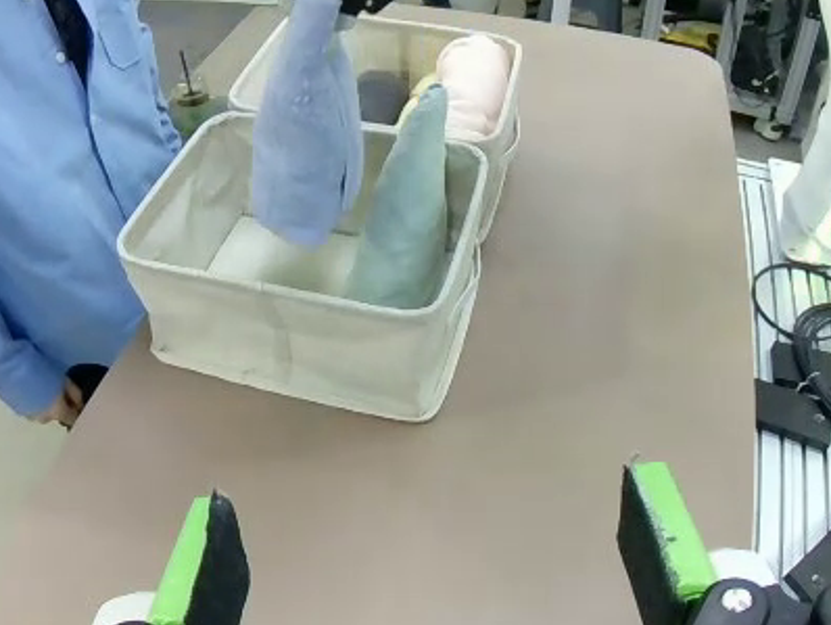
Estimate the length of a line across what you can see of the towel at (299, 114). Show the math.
Actual span ~ 6.8 cm
Edges: (257, 114), (358, 114)
Apparent span = 358 - 257 = 101 px
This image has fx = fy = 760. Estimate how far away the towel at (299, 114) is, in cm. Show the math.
Distance = focal length * actual span / apparent span = 760 * 6.8 / 101 = 51.2 cm
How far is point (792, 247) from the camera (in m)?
0.970
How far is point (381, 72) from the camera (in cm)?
90.8
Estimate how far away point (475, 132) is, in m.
0.717
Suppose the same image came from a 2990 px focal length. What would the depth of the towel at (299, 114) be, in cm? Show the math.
Distance = focal length * actual span / apparent span = 2990 * 6.8 / 101 = 201.3 cm
